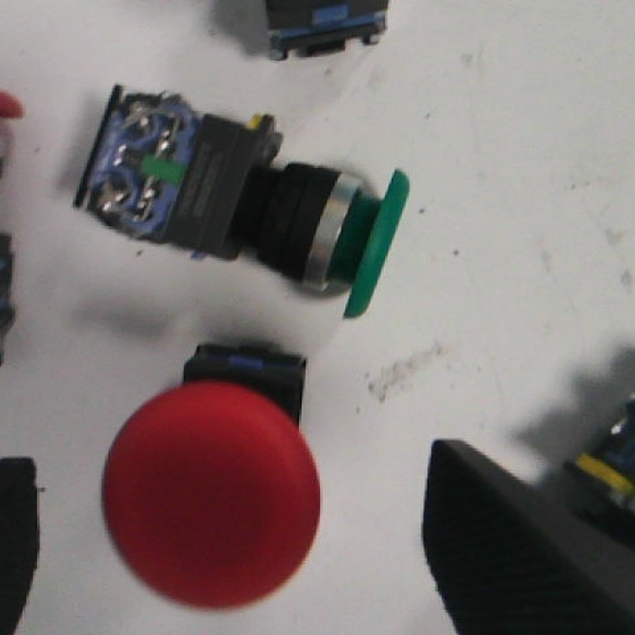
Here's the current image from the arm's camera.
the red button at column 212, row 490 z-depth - 11.1cm
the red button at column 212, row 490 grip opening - 3.7cm
